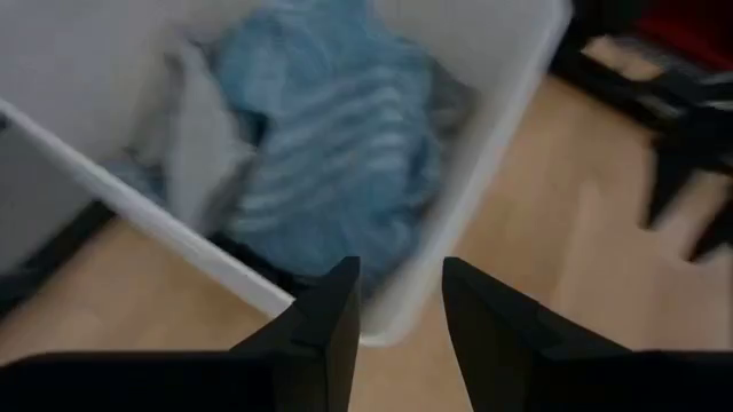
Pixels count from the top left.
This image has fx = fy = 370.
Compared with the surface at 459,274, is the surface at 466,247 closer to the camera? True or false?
False.
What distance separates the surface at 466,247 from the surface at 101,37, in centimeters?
40.5 centimeters.
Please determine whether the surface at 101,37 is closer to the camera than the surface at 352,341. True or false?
False.
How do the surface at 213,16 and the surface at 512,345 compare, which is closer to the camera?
The surface at 512,345.
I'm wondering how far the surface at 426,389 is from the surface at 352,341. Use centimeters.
33.3 centimeters.
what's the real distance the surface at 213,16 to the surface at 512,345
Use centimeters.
39.7 centimeters.
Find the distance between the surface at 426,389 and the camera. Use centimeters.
37.6 centimeters.
